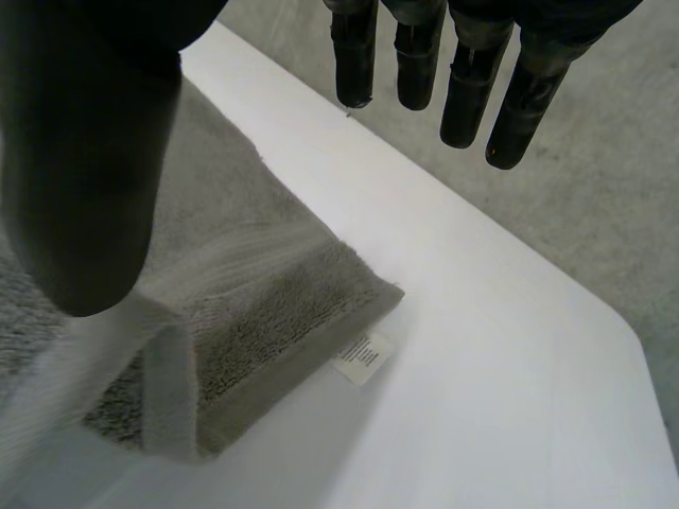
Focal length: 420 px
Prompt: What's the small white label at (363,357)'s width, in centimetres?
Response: 2.1 centimetres

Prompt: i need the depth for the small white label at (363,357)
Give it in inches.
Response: 10.4 inches

